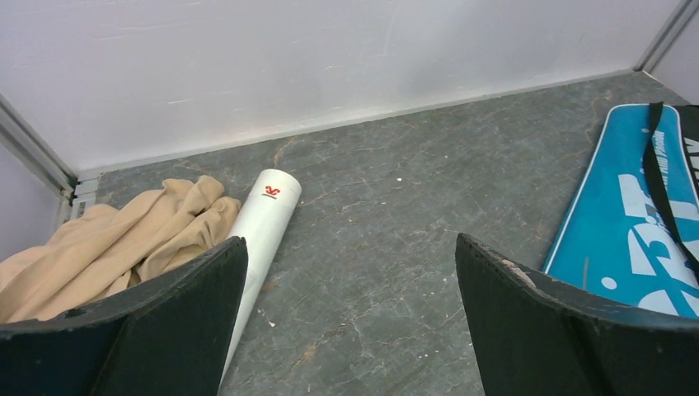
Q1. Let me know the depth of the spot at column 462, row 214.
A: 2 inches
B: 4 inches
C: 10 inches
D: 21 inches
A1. D

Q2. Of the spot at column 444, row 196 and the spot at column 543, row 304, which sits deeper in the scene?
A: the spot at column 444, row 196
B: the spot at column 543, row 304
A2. A

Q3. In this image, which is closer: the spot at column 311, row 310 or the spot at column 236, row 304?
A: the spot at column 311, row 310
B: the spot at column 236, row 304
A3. B

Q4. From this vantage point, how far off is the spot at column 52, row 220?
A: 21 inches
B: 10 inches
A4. A

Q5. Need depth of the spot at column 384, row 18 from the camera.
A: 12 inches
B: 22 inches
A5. B

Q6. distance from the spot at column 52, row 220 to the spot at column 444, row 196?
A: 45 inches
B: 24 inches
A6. B

